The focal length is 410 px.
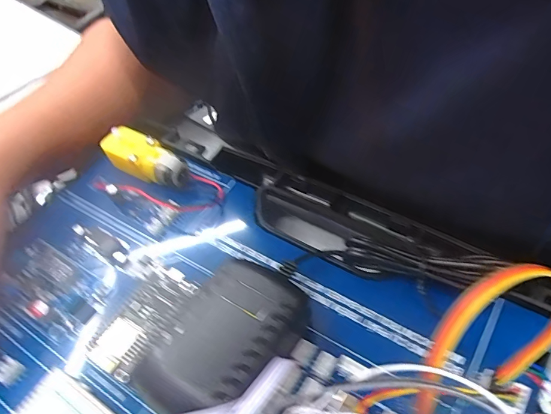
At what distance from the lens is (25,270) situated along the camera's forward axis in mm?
246

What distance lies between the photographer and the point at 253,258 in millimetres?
236

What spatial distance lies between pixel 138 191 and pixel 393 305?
175 millimetres

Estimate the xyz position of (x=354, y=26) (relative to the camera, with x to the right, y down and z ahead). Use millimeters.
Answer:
(37, -84, 199)

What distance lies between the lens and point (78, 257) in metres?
0.252

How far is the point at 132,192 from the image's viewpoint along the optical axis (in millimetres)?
269

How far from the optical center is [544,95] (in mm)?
177

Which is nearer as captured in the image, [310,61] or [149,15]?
[310,61]

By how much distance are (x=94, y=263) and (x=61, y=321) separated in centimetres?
3.9

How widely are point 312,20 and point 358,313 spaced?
14.5 cm

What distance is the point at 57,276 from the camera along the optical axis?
0.236m

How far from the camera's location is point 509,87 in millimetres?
185

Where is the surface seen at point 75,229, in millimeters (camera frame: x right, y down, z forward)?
(-127, 16, 262)

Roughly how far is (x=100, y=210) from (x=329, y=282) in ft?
0.513

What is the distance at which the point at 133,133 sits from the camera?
28.2 centimetres

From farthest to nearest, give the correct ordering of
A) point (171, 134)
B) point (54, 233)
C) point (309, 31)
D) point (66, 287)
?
point (171, 134)
point (54, 233)
point (66, 287)
point (309, 31)

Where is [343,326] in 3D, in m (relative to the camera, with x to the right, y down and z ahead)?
(0.035, 0.062, 0.204)

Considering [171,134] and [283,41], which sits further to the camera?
[171,134]

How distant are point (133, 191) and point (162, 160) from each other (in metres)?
0.028

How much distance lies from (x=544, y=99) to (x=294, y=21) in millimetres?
116

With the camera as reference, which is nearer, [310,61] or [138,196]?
[310,61]

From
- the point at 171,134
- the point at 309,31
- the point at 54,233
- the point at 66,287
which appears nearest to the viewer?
the point at 309,31

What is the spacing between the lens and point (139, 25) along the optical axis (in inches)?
10.65
